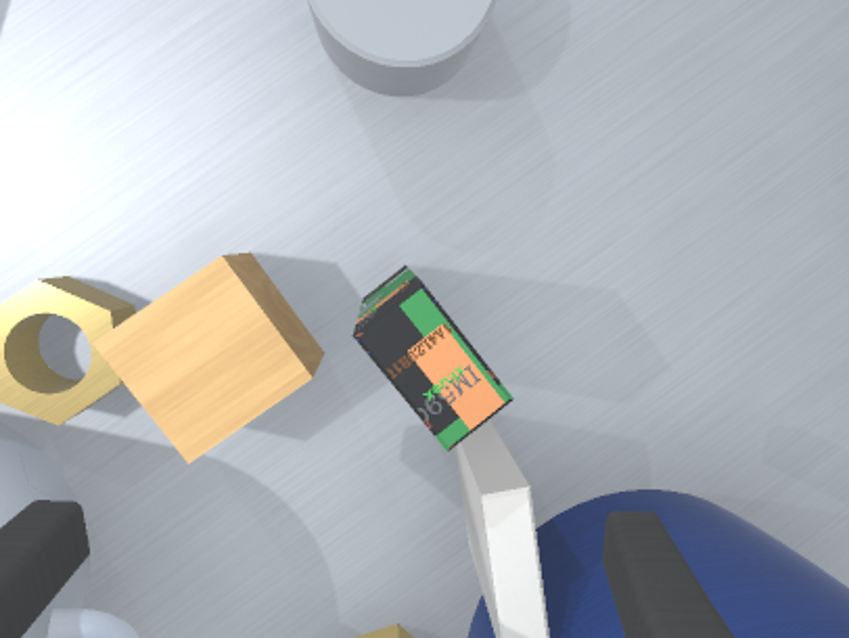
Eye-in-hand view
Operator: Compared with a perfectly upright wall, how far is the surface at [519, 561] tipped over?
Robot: 90 deg
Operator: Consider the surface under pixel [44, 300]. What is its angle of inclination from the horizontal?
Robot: 0 deg
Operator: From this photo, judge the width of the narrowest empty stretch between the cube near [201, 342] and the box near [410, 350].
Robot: 18 millimetres
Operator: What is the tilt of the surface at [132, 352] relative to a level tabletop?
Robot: 0 deg
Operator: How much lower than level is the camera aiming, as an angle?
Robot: 82 deg
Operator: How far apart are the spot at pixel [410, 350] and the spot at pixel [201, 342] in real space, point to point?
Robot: 63 millimetres
